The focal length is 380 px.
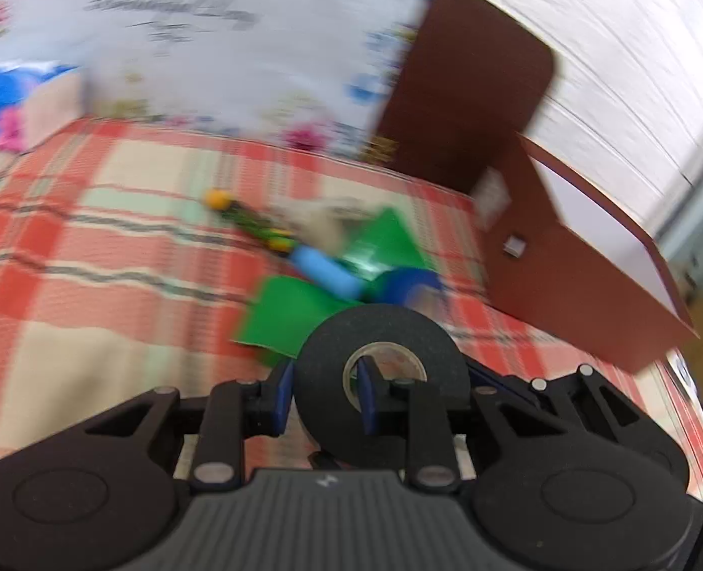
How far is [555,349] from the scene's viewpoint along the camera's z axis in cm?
33.7

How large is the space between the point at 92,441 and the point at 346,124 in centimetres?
40.1

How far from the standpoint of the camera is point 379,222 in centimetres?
25.5

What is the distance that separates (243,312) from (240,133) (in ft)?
0.808

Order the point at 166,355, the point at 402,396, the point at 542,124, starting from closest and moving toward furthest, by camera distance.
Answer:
the point at 402,396, the point at 166,355, the point at 542,124

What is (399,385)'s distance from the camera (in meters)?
0.107

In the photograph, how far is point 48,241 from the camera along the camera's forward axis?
188mm

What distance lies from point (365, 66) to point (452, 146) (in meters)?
0.155

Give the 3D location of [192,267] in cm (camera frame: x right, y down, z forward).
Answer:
(-10.3, -1.1, 22.8)

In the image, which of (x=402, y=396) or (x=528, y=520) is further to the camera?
(x=402, y=396)

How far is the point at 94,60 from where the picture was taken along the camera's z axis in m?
0.264

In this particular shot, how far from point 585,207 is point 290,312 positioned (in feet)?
1.398

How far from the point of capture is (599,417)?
0.133 meters

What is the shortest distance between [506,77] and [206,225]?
0.381m

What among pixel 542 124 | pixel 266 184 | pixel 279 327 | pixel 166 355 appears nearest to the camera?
pixel 166 355

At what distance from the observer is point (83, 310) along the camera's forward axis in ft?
0.572

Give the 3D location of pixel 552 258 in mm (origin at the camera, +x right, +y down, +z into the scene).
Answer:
(168, -22, 279)

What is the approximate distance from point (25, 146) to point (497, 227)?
0.467m

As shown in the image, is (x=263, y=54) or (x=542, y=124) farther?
(x=542, y=124)

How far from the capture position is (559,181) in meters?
0.409

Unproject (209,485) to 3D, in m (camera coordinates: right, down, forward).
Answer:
(-0.025, 0.036, 0.056)

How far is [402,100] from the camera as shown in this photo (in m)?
0.383

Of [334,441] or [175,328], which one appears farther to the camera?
[175,328]
